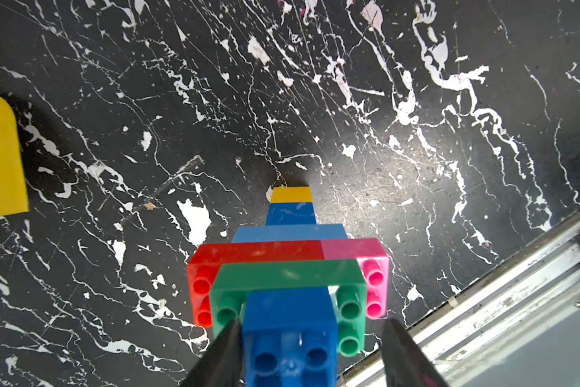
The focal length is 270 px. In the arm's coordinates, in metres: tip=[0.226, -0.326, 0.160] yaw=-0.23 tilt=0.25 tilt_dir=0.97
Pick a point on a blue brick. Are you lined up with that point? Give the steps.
Blue brick: at (289, 368)
Where the gripper would land: (314, 334)
Error right in the image ≈ -0.010 m
Error up in the image ≈ -0.003 m
Image right, in the arm's axes = (cos(yaw), sin(yaw)) = (cos(-0.23), sin(-0.23)) = (0.974, -0.228)
Image up, in the arm's axes = (-sin(yaw), cos(yaw)) = (0.228, 0.974)
Move = error right * image right + error up * image up = -0.010 * (0.974, -0.228) + (-0.003) * (0.228, 0.974) = (-0.010, -0.001) m
Goal = tip + move = (0.226, -0.326) + (-0.010, -0.001) = (0.216, -0.327) m
Distance to move = sqrt((-0.010)^2 + (-0.001)^2) = 0.010 m
Lined up (within 0.02 m)? 0.010 < 0.02, so yes
